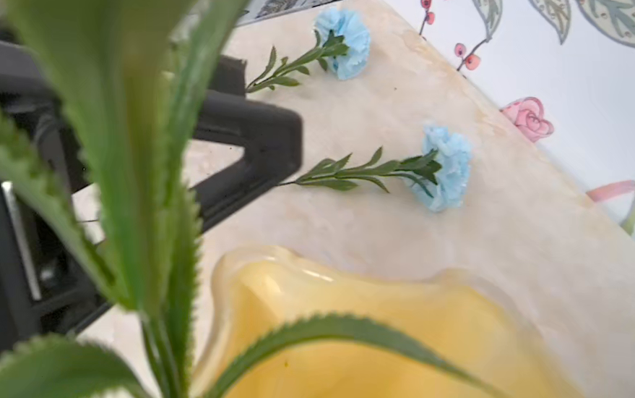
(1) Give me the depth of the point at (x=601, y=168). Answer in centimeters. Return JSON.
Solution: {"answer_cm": 53.2}
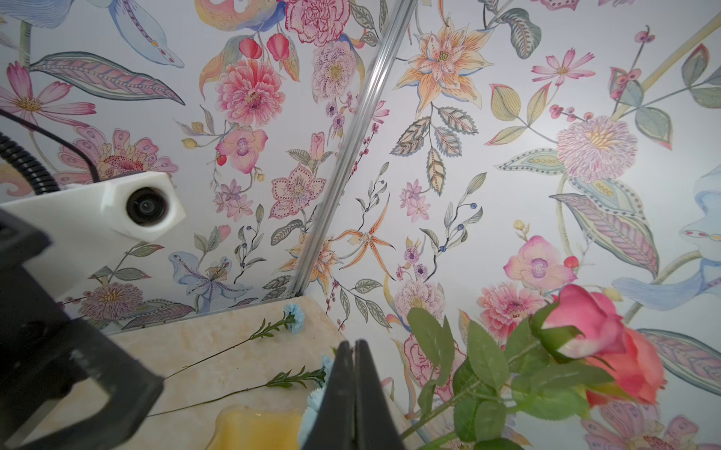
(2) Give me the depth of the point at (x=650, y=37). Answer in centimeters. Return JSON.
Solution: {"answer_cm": 36.8}
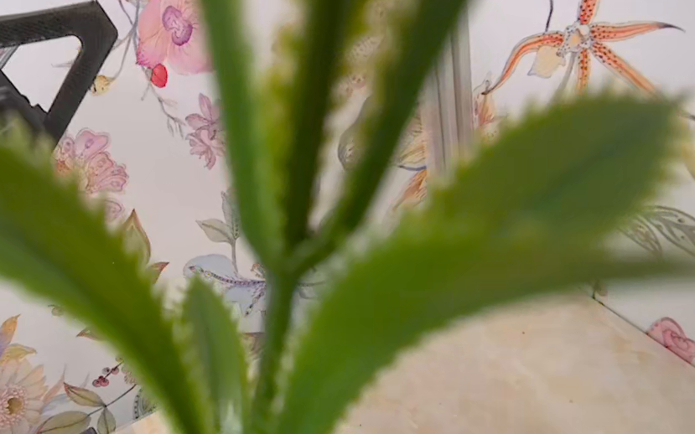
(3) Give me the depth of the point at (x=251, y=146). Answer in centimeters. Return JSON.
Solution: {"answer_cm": 6.0}
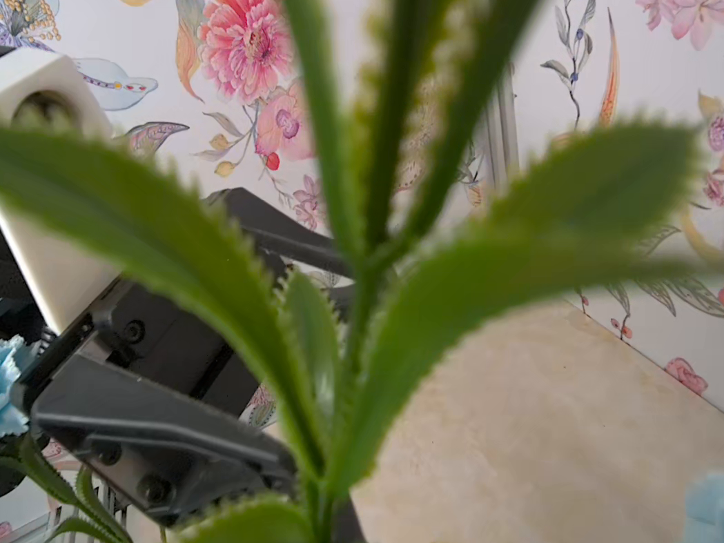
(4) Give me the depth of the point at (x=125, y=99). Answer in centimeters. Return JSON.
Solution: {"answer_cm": 49.6}
